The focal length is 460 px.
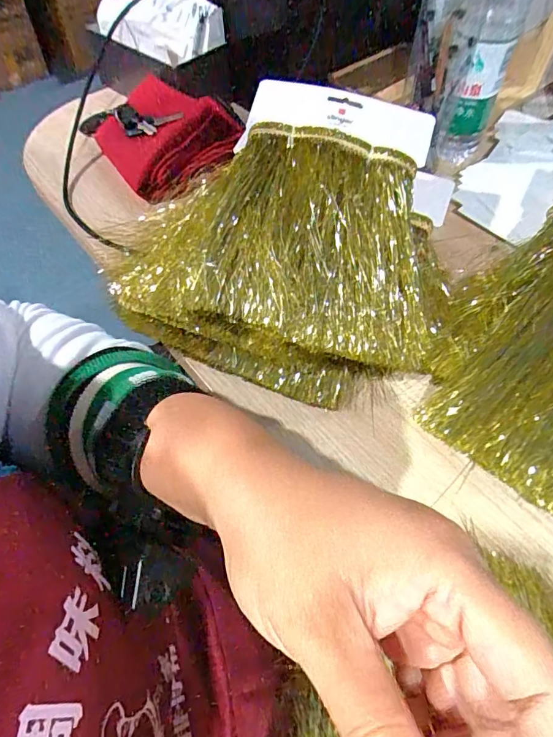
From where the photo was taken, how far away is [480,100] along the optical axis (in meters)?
0.483

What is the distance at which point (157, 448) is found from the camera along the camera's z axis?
0.206 meters

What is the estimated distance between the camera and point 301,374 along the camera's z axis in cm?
36.3

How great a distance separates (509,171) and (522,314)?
23.2 centimetres

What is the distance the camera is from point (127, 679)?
199mm

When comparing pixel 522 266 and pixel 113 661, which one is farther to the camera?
pixel 522 266

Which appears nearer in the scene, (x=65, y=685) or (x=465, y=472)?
(x=65, y=685)

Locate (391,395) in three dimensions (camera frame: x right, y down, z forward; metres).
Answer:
(0.091, 0.021, 0.363)

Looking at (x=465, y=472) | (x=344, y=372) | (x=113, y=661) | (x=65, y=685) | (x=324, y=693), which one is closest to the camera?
(x=324, y=693)

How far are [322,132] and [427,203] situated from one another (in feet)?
0.416

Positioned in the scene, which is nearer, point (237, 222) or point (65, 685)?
point (65, 685)

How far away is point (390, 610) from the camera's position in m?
0.142

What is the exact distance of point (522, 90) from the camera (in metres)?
0.611

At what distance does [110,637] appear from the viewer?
0.645 ft

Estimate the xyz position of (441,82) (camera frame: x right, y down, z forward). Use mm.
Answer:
(162, -280, 449)

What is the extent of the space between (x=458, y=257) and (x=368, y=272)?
14.1 centimetres

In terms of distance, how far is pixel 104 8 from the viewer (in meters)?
0.554

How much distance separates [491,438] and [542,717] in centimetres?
22.7

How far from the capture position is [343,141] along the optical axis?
38.5cm

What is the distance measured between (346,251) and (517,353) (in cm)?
14.8

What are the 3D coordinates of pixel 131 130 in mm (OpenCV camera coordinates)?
(-168, -276, 531)

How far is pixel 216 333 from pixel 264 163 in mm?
151

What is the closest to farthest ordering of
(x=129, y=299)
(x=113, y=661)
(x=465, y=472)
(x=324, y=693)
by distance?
(x=324, y=693), (x=113, y=661), (x=465, y=472), (x=129, y=299)
